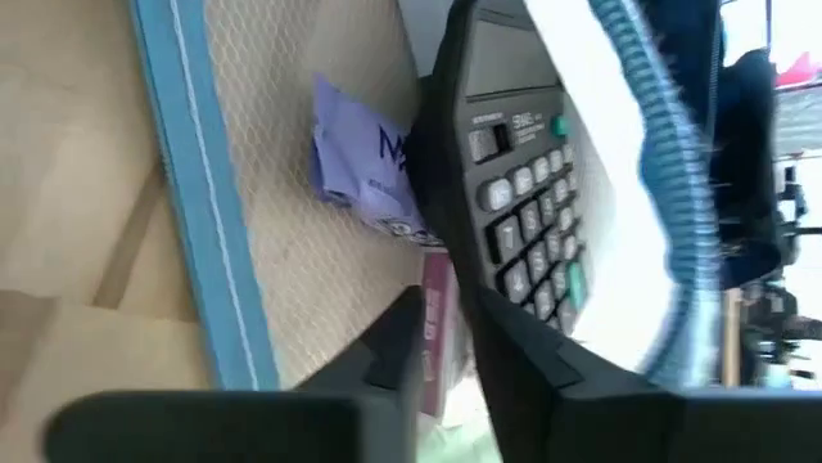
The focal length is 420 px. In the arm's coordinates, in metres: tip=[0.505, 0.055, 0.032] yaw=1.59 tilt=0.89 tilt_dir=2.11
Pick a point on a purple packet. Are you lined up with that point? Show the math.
Purple packet: pixel (373, 174)
Spot straight below the gripper: (348, 292)
Offset right in the picture: about -0.002 m
Offset up in the picture: about 0.037 m
Picture right, in the arm's axes = (cos(yaw), sin(yaw)) = (cos(1.59), sin(1.59)) = (-0.019, 1.000)
Picture up, in the arm's axes = (-sin(yaw), cos(yaw)) = (-1.000, -0.019)
Move = offset right * picture right + offset up * picture up = -0.002 * (-0.019, 1.000) + 0.037 * (-1.000, -0.019) = (-0.037, -0.003) m
New position = tip + move = (0.505, 0.055) + (-0.037, -0.003) = (0.468, 0.052) m
Length of the move = sqrt((-0.037)^2 + (-0.003)^2) = 0.037 m
Lined up (within 0.02 m)? 0.037 >= 0.02, so no
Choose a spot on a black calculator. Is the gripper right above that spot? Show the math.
Black calculator: pixel (522, 180)
Spot straight below the gripper: (348, 292)
Offset right in the picture: about 0.038 m
Offset up in the picture: about 0.036 m
Picture right, in the arm's axes = (cos(yaw), sin(yaw)) = (cos(1.59), sin(1.59)) = (-0.019, 1.000)
Picture up, in the arm's axes = (-sin(yaw), cos(yaw)) = (-1.000, -0.019)
Move = offset right * picture right + offset up * picture up = 0.038 * (-0.019, 1.000) + 0.036 * (-1.000, -0.019) = (-0.037, 0.037) m
New position = tip + move = (0.505, 0.055) + (-0.037, 0.037) = (0.468, 0.092) m
Length of the move = sqrt((-0.037)^2 + 0.037^2) = 0.052 m
Lined up (within 0.02 m)? 0.052 >= 0.02, so no
